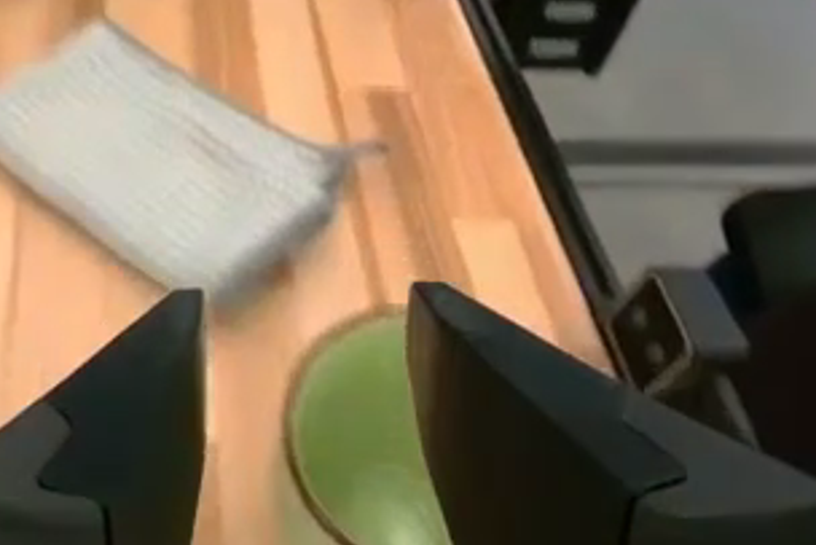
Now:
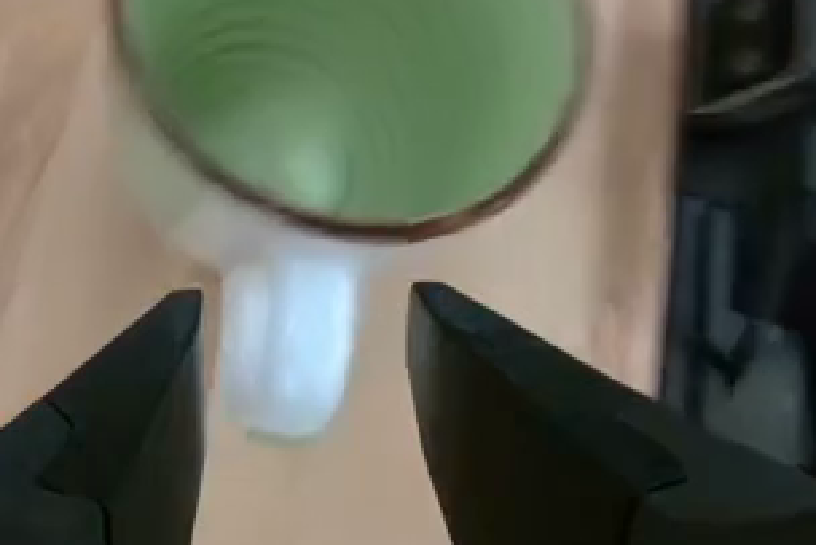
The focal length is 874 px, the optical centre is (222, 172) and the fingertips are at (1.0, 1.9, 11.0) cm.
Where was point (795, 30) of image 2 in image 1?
[675, 326]
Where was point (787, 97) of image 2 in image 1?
[693, 369]
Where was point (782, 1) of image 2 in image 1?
[657, 306]
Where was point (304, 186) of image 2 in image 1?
out of view
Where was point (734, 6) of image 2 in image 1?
[629, 316]
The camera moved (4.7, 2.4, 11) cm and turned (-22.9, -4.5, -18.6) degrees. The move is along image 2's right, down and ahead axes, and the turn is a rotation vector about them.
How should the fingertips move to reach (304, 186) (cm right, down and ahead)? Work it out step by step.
Same point in image 1: out of view, so can't triangulate
Depth ≈ 24.2 cm
Right of the camera = (x - centre x) × depth / focal length = (304 - 222) × 24.2 / 874 = 2.3 cm
Down from the camera = (y - centre y) × depth / focal length = (186 - 172) × 24.2 / 874 = 0.4 cm
Offset = (right, down, depth) - fingertips = (2.3, 0.4, 24.2) - (1.0, 1.9, 11.0) = (1.3, -1.5, 13.2) cm
Between the fingers? no
